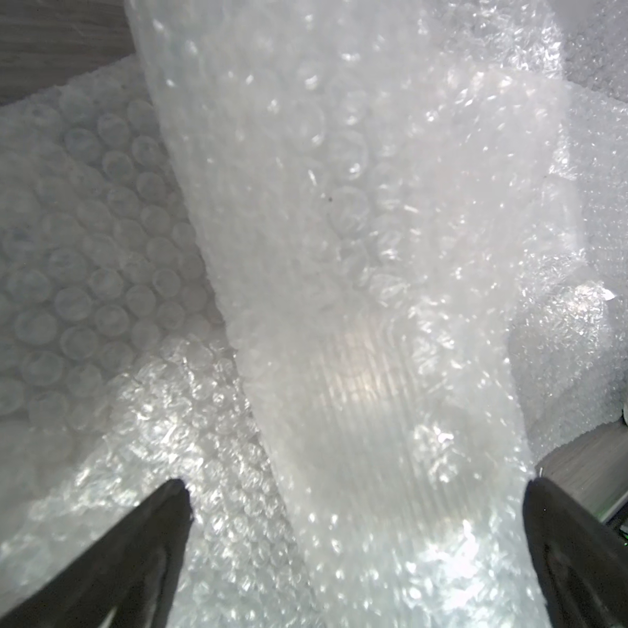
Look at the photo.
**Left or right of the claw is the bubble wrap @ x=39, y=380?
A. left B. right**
A

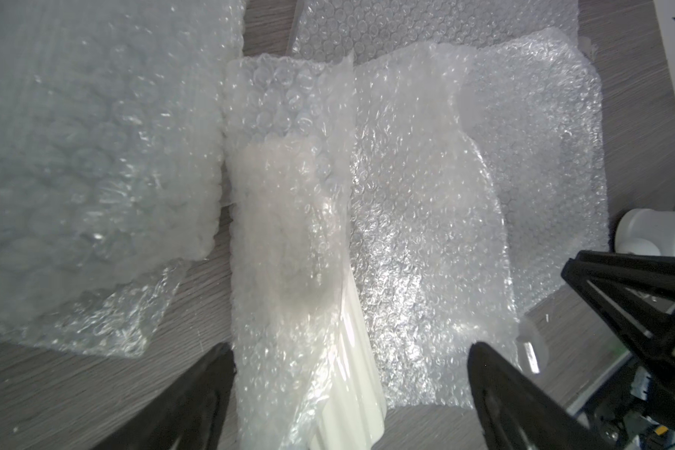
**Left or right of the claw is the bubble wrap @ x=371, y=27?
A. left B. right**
B

